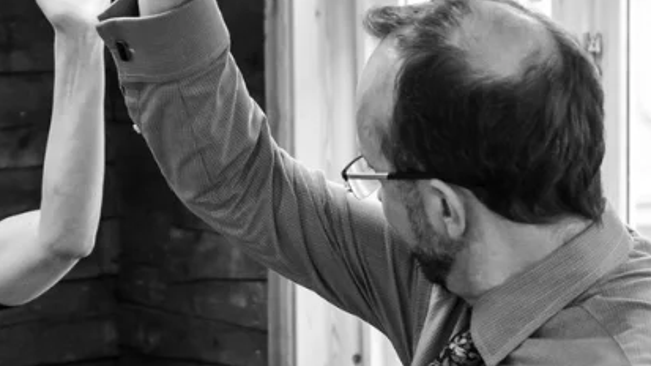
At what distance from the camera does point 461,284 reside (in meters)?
1.25

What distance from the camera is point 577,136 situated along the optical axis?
1187 millimetres

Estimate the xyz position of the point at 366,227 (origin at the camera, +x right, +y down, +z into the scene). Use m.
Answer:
(0.04, 0.05, 1.50)

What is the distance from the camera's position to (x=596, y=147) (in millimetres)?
1215

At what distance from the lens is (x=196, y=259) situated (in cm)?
300

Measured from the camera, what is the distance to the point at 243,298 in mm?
2889

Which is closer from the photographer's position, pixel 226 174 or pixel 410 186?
pixel 410 186

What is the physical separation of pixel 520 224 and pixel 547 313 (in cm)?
8

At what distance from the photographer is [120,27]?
1398 mm

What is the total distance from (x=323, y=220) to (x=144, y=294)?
172cm

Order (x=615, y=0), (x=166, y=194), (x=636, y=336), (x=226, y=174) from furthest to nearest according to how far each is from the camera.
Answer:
(x=166, y=194) > (x=615, y=0) > (x=226, y=174) > (x=636, y=336)

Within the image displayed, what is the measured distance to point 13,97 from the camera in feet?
9.99

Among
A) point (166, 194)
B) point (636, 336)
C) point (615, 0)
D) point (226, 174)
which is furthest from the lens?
point (166, 194)

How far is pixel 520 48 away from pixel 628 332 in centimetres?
25

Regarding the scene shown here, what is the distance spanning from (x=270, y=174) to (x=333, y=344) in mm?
1381

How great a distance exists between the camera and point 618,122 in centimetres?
233

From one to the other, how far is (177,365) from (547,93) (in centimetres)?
205

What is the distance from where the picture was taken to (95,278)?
321 centimetres

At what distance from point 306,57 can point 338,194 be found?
125 centimetres

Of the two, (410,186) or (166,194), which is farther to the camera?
(166,194)

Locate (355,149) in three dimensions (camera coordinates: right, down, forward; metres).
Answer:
(0.06, -0.07, 2.78)

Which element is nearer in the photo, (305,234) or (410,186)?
(410,186)

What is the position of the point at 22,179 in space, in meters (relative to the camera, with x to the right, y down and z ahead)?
(-0.68, -0.01, 3.08)
